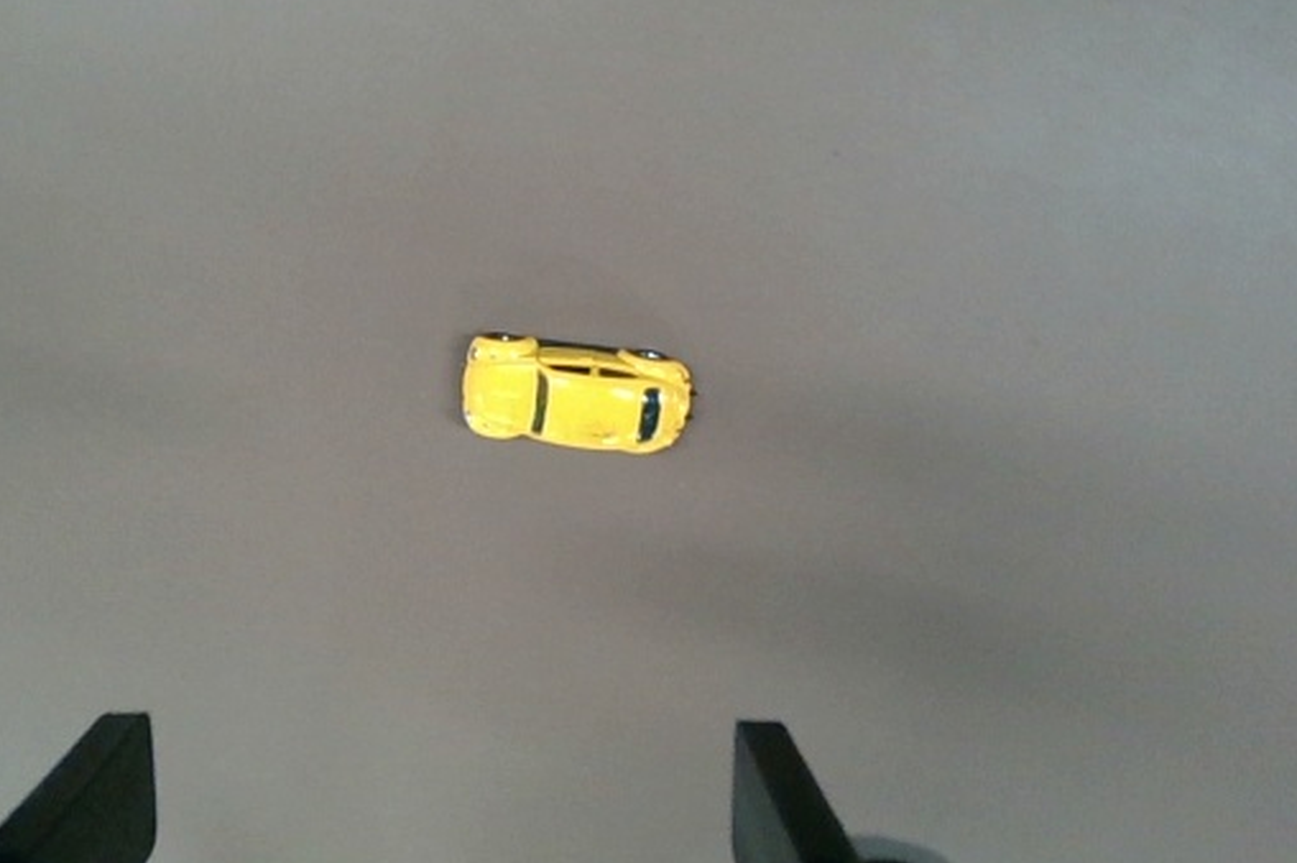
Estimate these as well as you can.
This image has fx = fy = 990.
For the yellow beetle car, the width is 4.5 centimetres.
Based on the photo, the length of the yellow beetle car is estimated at 10.5 centimetres.
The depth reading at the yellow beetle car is 43.1 centimetres.
